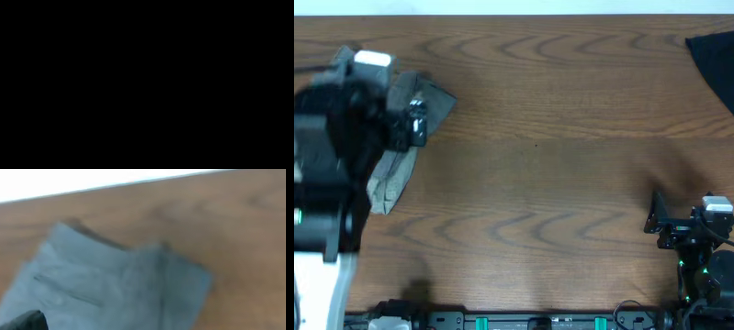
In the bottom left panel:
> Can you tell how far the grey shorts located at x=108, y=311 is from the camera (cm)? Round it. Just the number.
37
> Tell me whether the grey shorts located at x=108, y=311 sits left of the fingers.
Yes
